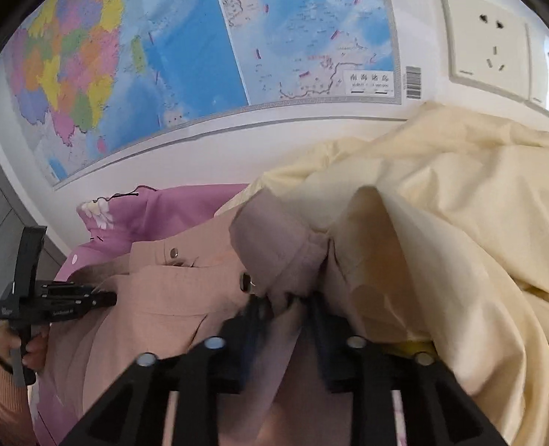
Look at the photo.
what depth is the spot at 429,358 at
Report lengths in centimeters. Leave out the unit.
5.5

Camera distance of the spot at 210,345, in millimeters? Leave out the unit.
68

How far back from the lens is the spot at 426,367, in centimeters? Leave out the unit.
5.1

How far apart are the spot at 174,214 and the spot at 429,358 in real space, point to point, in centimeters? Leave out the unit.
32.5

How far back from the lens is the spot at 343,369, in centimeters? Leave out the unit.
5.9

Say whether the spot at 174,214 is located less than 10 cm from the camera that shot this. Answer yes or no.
no

